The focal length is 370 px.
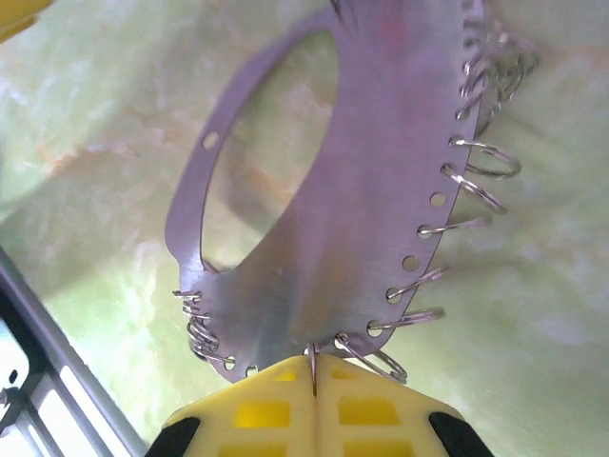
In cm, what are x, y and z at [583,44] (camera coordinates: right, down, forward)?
(9.9, -6.6, 13.2)

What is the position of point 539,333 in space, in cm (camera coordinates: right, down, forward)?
(8.2, 3.7, 12.9)

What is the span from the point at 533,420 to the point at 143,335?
0.18 metres

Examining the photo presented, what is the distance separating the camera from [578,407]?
12.3cm

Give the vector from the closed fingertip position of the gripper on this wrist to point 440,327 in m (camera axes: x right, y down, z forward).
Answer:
(0.049, 0.002, 0.049)

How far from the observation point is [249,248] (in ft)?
0.58

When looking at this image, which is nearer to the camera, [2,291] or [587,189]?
[587,189]

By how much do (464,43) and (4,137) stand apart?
307mm

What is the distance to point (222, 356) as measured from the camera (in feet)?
0.54

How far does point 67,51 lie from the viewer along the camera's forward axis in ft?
0.81

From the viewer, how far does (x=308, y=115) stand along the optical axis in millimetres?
172

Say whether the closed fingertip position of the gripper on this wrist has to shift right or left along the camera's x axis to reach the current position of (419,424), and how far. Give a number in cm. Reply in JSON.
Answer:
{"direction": "right", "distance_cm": 1.7}

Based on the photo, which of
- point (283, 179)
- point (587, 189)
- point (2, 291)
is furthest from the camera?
point (2, 291)

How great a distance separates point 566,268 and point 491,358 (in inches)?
1.62

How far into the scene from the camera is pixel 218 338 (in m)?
0.17

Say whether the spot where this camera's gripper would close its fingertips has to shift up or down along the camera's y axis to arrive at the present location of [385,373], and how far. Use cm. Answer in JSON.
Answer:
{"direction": "down", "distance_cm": 2.1}

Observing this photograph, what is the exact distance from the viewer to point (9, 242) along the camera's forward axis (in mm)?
252

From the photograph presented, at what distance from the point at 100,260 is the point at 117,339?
47mm

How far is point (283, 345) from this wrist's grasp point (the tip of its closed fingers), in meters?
0.06

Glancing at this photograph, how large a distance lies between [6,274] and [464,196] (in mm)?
291

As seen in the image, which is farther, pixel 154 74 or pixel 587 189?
pixel 154 74

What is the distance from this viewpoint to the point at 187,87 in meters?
0.20

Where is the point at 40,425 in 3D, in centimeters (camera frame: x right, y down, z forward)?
(-16.4, 12.0, 22.6)

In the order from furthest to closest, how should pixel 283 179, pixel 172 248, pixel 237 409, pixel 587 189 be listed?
pixel 172 248 → pixel 283 179 → pixel 587 189 → pixel 237 409

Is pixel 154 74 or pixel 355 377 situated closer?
pixel 355 377

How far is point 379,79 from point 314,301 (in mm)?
97

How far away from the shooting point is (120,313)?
0.677 feet
